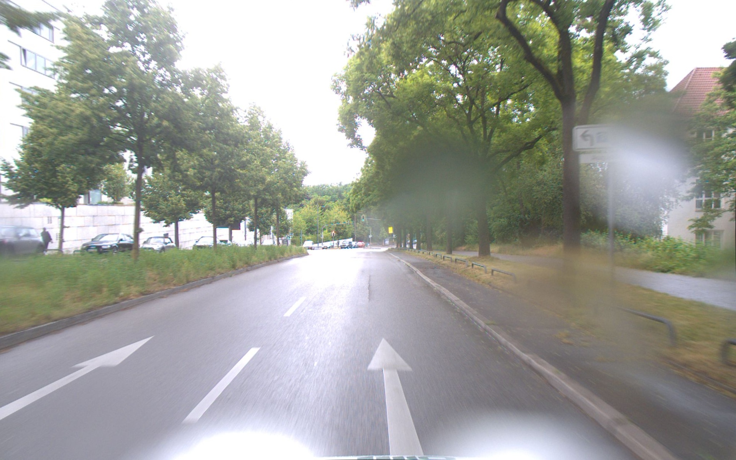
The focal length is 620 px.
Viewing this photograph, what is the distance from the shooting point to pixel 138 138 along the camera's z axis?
1780 cm

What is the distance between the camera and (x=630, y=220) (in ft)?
104

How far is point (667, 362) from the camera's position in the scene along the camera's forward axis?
21.8 ft

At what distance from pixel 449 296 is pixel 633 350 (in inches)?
268

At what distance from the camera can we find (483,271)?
19.3 m

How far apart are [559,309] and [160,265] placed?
10.8 metres

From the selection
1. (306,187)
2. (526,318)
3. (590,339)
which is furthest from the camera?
(306,187)

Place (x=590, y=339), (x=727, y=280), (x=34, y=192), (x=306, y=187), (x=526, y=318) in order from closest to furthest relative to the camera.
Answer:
(x=590, y=339) < (x=526, y=318) < (x=727, y=280) < (x=34, y=192) < (x=306, y=187)

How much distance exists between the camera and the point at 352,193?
7210 cm

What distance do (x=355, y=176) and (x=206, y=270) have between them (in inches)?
1703

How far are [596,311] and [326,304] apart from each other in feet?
17.0

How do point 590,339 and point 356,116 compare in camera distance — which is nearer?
point 590,339

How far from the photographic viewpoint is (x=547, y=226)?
134ft

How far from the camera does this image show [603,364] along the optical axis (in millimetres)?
6651

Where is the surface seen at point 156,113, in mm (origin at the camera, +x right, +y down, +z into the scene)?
(-5834, -2879, 16587)

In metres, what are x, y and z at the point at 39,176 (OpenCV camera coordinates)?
(-16.13, -2.31, 29.84)

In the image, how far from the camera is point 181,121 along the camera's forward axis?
1583cm

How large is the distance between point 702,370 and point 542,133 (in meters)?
18.3

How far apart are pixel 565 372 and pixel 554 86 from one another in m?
9.18

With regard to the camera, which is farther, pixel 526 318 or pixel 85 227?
pixel 85 227

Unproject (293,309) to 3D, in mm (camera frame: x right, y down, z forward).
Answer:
(-1526, 1497, 11700)

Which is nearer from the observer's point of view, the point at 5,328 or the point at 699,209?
the point at 5,328

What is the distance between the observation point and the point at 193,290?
1541 centimetres
